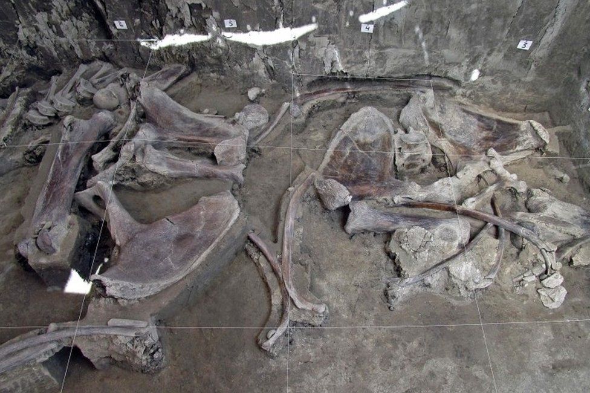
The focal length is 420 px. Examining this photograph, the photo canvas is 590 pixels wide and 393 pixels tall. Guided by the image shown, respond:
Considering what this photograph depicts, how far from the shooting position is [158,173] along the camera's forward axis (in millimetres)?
3938

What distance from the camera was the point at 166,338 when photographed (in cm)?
336

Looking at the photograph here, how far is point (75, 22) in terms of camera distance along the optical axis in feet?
16.4

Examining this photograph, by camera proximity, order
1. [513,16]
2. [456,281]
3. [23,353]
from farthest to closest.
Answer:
1. [513,16]
2. [456,281]
3. [23,353]

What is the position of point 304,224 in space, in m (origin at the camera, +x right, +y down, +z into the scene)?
(0.09, 0.25, 3.87)

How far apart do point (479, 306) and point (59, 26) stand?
5.45m

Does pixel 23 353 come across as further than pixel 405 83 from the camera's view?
No

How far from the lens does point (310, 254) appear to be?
146 inches

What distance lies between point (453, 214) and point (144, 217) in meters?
2.85

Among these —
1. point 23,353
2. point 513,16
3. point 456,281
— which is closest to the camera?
point 23,353

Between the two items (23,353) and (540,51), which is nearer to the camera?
(23,353)

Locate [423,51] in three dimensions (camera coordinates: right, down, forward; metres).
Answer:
(1.41, -1.59, 4.60)

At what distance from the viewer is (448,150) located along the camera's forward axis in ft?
14.3

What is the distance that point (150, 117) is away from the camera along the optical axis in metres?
4.33

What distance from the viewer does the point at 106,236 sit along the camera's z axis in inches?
151

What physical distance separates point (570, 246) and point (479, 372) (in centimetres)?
146

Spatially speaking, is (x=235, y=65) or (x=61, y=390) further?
(x=235, y=65)

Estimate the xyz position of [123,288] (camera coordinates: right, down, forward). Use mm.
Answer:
(-1308, 701, 3195)

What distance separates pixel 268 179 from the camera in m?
4.13

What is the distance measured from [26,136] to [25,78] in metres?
1.13

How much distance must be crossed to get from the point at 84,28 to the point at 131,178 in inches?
92.1

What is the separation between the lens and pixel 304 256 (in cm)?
367

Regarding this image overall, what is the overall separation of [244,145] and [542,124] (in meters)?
3.40
